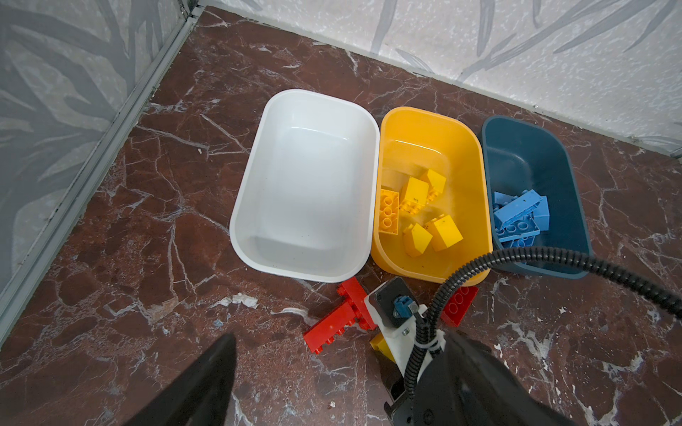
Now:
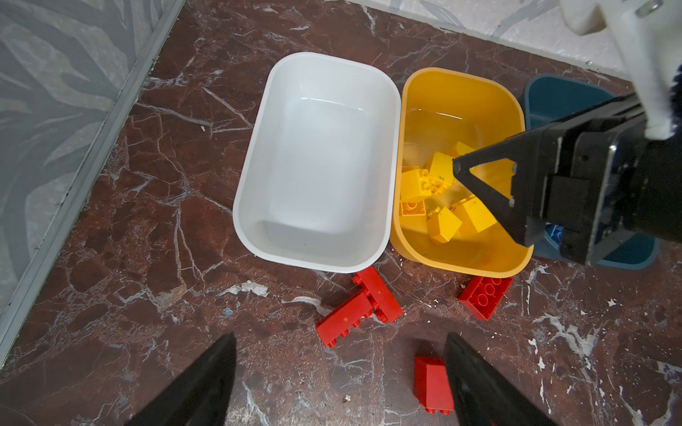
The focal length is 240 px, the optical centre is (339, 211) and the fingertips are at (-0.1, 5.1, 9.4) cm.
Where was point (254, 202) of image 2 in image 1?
[249, 219]
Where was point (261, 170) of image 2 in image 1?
[255, 190]
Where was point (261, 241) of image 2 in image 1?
[254, 255]
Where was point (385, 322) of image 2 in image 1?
[367, 330]
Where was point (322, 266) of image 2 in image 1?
[311, 276]
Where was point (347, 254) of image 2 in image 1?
[332, 266]
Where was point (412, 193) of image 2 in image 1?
[390, 213]
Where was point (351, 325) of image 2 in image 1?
[336, 333]
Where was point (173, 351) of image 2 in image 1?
[162, 363]
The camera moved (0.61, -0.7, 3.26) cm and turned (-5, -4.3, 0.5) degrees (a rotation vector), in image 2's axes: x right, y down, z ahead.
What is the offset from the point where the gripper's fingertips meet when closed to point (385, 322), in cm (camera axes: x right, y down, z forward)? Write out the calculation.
Same point in image 1: (367, 330)
Lens distortion: small, but non-square pixels can throw off triangulation
Depth by eye: about 26.7 cm
Right of the camera: about 5.1 cm
Down from the camera: about 11.6 cm
From the fingertips = (right, down, depth) - fingertips = (5.1, 11.6, 26.7) - (-0.1, 5.1, 9.4) = (5.2, 6.5, 17.3) cm
Between the fingers? no
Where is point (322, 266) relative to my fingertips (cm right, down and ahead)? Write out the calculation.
Same point in image 1: (311, 276)
Lens distortion: small, but non-square pixels can throw off triangulation
Depth by eye: about 23.6 cm
Right of the camera: about -1.7 cm
Down from the camera: about 5.0 cm
From the fingertips = (right, down, depth) - fingertips = (-1.7, 5.0, 23.6) - (-0.1, 5.1, 9.4) = (-1.6, -0.1, 14.2) cm
Between the fingers? no
